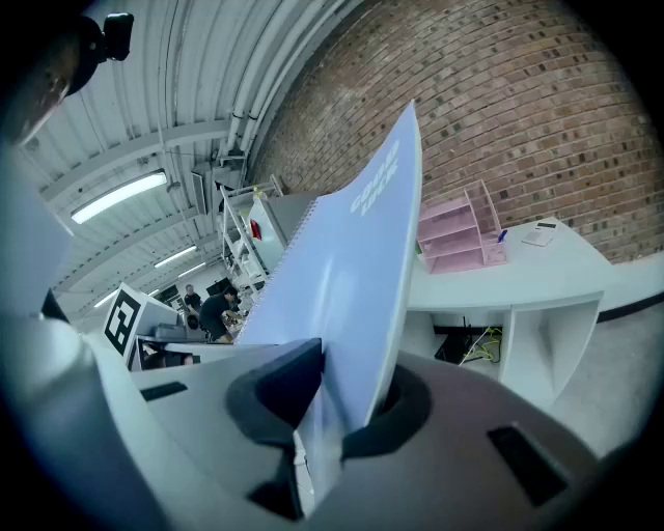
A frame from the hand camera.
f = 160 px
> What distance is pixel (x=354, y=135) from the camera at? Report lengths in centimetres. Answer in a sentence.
The camera is separated from pixel (x=354, y=135) by 89.8 cm.
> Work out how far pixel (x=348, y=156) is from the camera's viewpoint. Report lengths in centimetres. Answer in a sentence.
The distance from the camera to pixel (x=348, y=156) is 100.9 cm.
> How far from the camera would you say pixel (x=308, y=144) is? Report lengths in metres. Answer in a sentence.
In this image, the depth of pixel (x=308, y=144) is roughly 1.172 m.
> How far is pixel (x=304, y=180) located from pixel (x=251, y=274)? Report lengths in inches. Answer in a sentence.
Measured point to point, pixel (x=304, y=180) and pixel (x=251, y=274) are 49.6 in apart.
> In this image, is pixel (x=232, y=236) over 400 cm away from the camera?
no
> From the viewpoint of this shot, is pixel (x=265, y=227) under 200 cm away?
yes
